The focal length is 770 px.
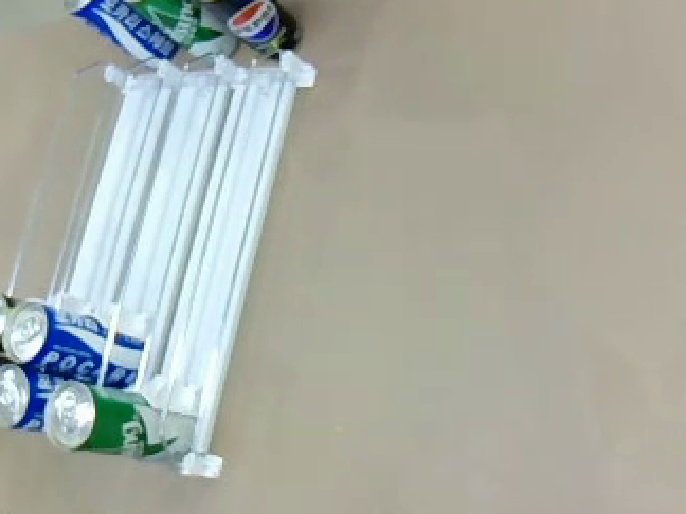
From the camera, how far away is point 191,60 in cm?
77.4

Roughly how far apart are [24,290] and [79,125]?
0.197 m

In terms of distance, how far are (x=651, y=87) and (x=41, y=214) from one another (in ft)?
2.086

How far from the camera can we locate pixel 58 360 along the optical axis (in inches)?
23.11

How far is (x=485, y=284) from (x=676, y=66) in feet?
0.754

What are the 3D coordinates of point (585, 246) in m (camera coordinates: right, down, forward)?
(0.179, -0.009, 0.550)

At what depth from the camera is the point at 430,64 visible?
648 mm

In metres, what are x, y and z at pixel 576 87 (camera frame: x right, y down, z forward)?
(0.186, -0.135, 0.586)

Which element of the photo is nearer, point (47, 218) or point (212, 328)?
point (212, 328)

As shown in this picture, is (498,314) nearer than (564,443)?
No

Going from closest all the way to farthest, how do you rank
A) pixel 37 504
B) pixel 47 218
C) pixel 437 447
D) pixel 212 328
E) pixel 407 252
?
pixel 437 447
pixel 407 252
pixel 212 328
pixel 37 504
pixel 47 218

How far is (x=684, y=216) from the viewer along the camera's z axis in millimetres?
523

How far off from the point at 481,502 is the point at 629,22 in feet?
1.286

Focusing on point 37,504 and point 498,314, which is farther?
point 37,504

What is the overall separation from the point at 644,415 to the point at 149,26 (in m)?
0.585

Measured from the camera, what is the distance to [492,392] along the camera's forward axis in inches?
21.67

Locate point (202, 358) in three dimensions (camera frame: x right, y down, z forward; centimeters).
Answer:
(-12.2, 8.8, 66.0)

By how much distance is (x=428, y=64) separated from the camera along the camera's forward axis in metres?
0.648

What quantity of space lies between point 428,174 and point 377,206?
49 millimetres

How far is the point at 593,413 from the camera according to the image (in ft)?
1.691

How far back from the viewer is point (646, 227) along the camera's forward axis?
0.534 meters

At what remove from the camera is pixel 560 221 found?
56.4 cm

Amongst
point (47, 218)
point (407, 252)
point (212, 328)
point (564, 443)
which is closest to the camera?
point (564, 443)
